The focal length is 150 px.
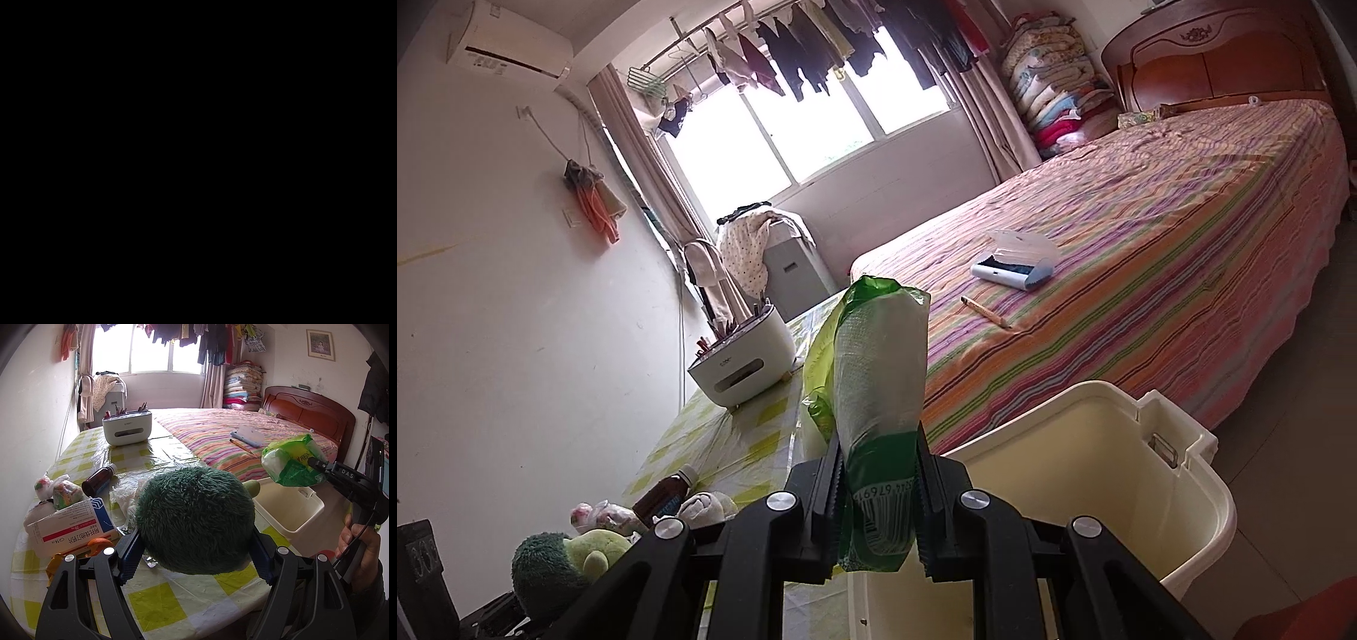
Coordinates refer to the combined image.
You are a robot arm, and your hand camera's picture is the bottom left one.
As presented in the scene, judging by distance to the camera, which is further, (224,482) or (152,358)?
(152,358)

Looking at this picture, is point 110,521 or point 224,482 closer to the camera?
point 224,482

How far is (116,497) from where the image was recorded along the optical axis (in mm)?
250

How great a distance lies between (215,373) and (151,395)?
1356mm

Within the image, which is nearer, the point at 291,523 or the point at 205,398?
the point at 291,523

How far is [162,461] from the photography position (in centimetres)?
44.1

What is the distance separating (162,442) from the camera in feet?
1.897

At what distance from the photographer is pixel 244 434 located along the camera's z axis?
64.9 cm

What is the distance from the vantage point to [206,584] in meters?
0.162

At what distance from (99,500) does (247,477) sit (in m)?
0.455

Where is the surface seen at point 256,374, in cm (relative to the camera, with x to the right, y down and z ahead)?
(117.7, -209.9, 212.8)

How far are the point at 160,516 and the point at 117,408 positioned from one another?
643mm

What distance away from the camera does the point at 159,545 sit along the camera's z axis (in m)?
0.082

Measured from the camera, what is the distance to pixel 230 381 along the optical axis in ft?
7.967

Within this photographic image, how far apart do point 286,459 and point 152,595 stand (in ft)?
1.010

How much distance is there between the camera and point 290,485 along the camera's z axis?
0.247 metres

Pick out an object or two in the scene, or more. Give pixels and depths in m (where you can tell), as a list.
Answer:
- white medicine box [73, 526]: 0.163 m
- dark green plush toy [195, 526]: 0.078 m
- brown glass bottle [97, 482]
- checked tablecloth [151, 604]: 0.132 m
- bin [291, 511]: 0.402 m
- crumpled clear wrapper [124, 496]

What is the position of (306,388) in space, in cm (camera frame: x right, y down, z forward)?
(172.9, -146.7, 147.6)
